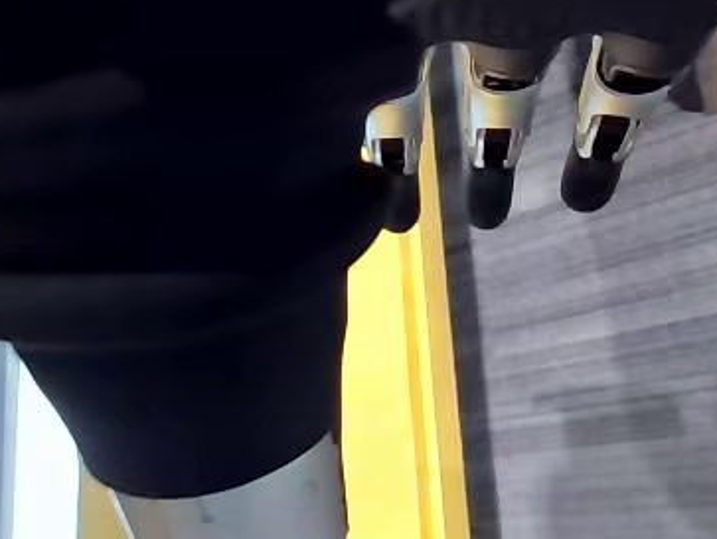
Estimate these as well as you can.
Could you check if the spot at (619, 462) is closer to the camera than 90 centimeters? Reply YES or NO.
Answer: YES
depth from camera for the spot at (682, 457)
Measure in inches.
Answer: About 21.3 inches from the camera.
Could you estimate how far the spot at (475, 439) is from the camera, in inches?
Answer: Close to 25.9 inches.
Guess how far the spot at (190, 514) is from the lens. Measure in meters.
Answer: I'd estimate 0.074 meters.
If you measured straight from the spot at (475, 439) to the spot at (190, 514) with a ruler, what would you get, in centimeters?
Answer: Just about 62.6 centimeters.
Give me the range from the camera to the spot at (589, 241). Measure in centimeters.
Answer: I'd estimate 65.1 centimeters.
